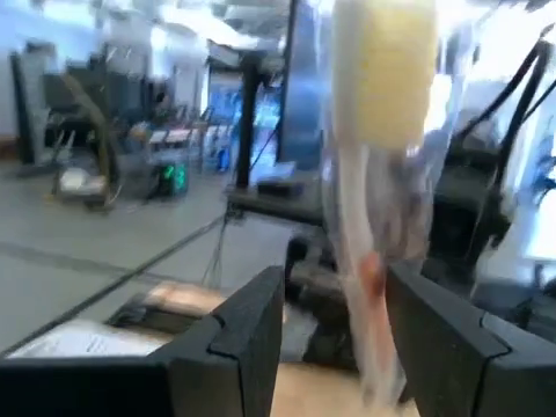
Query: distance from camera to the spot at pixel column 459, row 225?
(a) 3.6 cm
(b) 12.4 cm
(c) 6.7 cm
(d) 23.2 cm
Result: d
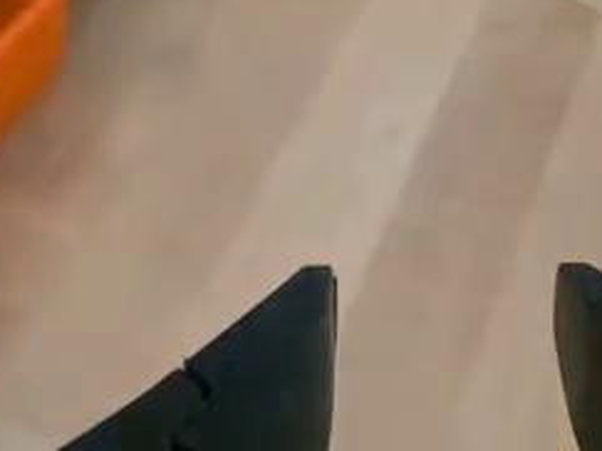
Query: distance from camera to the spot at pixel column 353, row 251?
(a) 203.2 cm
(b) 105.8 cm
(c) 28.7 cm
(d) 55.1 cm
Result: c
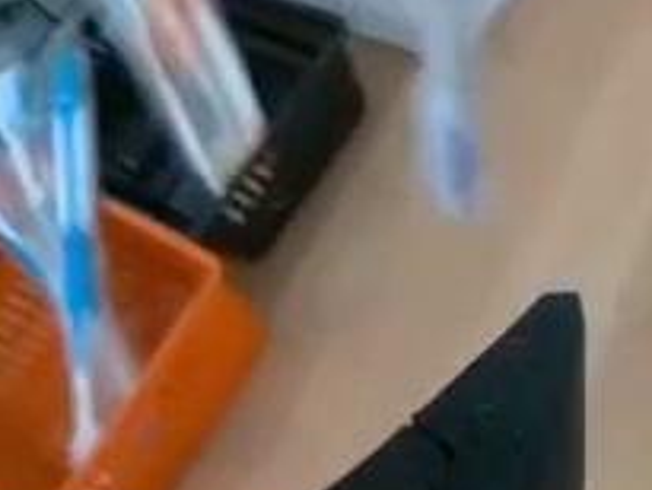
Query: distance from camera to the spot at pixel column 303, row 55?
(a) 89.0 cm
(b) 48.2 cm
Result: b
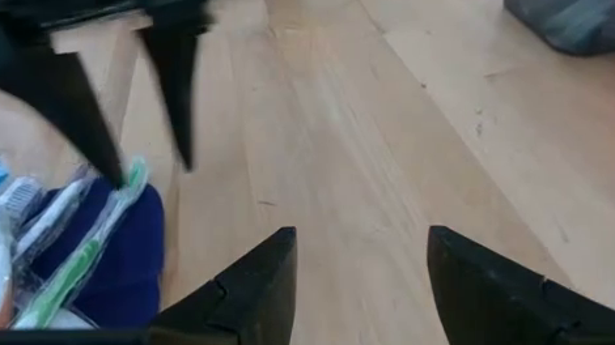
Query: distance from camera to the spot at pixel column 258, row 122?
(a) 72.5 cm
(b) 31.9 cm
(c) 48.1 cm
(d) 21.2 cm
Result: b
